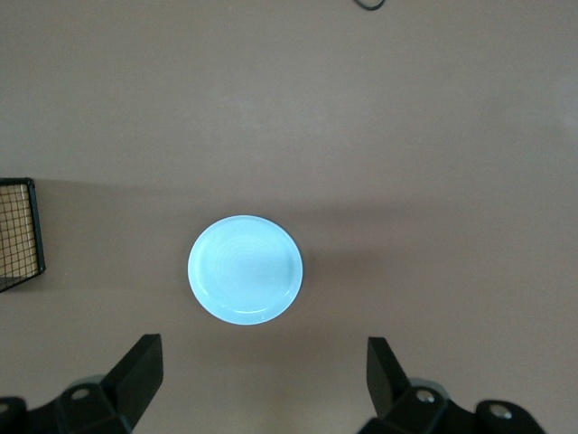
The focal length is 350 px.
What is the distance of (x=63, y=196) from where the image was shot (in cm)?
56.3

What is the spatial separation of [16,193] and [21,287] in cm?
16.8

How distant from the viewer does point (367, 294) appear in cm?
59.5

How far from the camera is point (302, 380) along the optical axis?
0.623 m

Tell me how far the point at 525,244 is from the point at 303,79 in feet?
1.492

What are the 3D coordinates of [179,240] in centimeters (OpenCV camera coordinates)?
(-18.5, 3.7, 57.8)

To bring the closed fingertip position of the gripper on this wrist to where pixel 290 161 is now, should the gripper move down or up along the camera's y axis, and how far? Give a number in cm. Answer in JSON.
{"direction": "up", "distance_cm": 15.0}

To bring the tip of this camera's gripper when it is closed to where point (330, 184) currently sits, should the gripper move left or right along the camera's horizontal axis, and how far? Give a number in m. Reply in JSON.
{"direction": "right", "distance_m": 0.074}

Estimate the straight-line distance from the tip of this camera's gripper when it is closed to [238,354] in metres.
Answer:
0.492

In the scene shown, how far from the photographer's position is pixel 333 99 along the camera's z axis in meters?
0.538

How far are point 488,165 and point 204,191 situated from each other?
0.457 meters

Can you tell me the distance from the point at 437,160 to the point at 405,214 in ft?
0.327

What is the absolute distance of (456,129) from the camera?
1.794ft

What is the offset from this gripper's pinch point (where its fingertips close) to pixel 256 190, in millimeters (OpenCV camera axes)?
(-44, -105, 399)

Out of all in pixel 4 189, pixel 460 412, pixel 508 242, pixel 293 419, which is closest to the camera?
pixel 460 412

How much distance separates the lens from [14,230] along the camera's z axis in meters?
0.531

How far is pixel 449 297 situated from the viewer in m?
0.596

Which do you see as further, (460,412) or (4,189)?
(4,189)

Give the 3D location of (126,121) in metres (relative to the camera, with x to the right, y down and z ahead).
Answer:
(-0.257, -0.151, 0.542)

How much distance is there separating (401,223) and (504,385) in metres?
0.362

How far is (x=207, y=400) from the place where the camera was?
630 millimetres

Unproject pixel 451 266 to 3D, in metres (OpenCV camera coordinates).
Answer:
(0.269, 0.081, 0.586)

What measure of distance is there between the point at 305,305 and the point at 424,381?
0.261 metres

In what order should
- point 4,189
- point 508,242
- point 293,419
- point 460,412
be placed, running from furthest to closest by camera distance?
1. point 293,419
2. point 508,242
3. point 4,189
4. point 460,412

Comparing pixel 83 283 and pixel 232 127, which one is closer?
pixel 232 127

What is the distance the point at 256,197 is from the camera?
56.5 centimetres

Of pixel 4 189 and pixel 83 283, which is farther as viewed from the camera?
pixel 83 283
